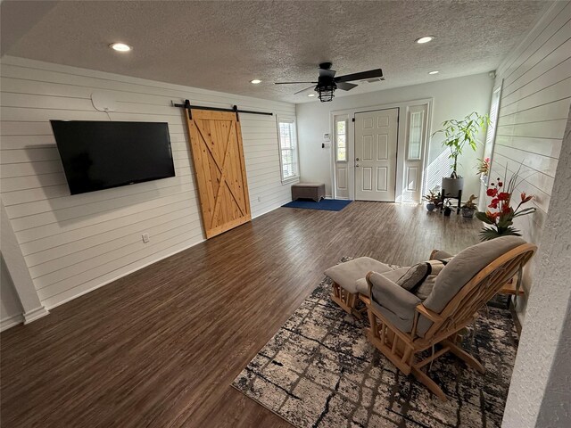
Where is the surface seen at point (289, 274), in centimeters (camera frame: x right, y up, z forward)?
(5, -73, 307)

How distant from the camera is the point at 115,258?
3240mm

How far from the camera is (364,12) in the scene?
2.01 metres

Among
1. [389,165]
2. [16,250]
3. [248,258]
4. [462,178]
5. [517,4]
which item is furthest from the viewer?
[389,165]

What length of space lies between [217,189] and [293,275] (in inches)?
91.5

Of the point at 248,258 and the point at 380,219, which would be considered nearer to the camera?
the point at 248,258

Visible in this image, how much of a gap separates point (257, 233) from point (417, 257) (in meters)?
2.59

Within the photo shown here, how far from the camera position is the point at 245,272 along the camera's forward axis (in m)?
3.20

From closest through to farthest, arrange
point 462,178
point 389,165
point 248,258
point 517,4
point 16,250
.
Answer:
point 517,4 < point 16,250 < point 248,258 < point 462,178 < point 389,165

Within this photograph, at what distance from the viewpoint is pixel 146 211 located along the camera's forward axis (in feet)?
11.6

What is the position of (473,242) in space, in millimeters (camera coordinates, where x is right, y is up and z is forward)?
(2660, -411, 3574)

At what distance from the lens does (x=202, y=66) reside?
3.00 meters

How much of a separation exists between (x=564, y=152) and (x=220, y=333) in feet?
7.64

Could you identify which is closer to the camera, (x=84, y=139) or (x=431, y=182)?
(x=84, y=139)

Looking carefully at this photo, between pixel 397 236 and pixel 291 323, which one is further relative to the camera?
pixel 397 236

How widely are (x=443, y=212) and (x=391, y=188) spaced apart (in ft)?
4.48

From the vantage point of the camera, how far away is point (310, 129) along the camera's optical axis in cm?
658

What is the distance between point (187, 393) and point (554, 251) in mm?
2011

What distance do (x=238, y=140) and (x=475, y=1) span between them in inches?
148

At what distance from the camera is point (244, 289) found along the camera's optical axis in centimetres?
283

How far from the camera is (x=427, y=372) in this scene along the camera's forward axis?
1.69m

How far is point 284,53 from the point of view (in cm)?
272

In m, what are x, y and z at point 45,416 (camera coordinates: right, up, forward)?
(-1.53, -1.29, 1.61)
